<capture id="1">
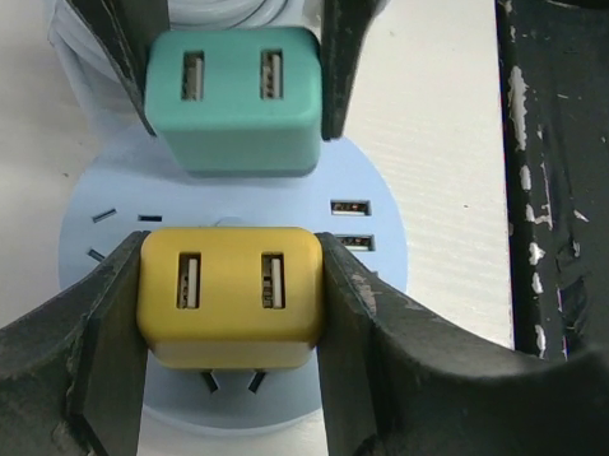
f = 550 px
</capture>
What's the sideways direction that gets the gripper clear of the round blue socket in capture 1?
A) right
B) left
A
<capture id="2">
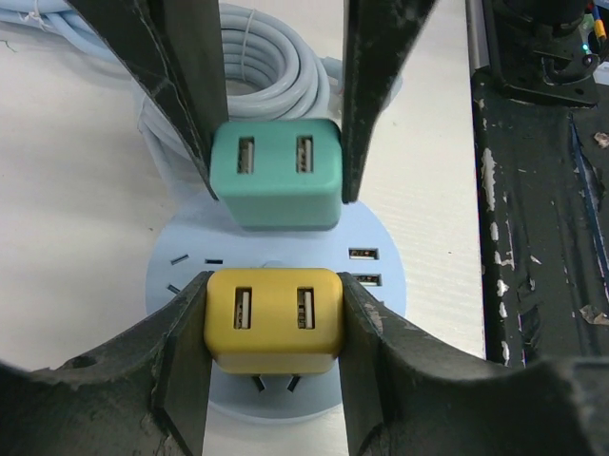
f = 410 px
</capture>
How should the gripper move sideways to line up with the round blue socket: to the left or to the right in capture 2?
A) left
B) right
A
